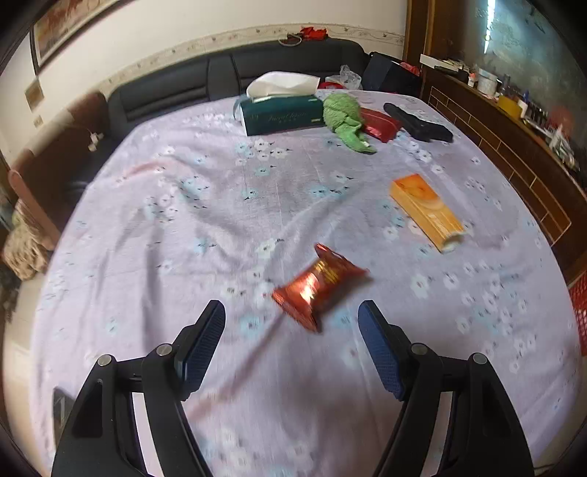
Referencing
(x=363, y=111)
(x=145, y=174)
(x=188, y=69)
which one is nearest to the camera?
(x=145, y=174)

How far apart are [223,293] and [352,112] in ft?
1.095

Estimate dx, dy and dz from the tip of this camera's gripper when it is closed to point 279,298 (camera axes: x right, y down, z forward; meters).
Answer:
(-0.011, 0.010, 0.052)

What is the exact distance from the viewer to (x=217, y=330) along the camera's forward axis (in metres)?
0.101

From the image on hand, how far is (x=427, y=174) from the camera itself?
0.286 m

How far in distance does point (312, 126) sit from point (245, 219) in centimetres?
23.5

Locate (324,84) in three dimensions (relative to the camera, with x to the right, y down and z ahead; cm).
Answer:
(17.8, -88.0, 101.5)

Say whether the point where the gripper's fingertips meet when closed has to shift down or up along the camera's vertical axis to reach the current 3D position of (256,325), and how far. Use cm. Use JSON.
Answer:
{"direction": "down", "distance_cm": 3.4}

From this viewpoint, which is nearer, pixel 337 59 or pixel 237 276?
pixel 237 276

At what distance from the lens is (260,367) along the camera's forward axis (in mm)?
159

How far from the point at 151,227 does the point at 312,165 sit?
0.767 ft

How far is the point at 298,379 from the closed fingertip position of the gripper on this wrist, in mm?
74

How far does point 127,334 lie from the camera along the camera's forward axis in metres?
0.169

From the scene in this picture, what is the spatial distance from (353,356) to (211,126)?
0.464 meters

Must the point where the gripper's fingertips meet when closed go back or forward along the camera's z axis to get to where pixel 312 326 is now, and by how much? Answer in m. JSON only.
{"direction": "forward", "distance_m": 0.039}

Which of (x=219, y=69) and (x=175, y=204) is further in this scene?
(x=219, y=69)

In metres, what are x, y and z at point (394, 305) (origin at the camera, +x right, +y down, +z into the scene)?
(0.092, 0.055, 0.185)

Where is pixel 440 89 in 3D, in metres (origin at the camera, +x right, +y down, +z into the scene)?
(0.747, -0.781, 0.749)

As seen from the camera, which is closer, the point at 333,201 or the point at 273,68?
the point at 333,201

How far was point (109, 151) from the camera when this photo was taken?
1.018 meters

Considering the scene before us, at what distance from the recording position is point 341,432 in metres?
0.125

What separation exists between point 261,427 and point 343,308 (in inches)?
4.85

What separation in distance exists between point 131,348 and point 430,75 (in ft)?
4.902

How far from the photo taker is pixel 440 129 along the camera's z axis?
1.161ft

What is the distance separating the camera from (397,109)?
1.320 feet

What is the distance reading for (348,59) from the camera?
99.4 cm

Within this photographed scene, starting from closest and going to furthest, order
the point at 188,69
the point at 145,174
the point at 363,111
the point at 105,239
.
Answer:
the point at 105,239
the point at 145,174
the point at 363,111
the point at 188,69
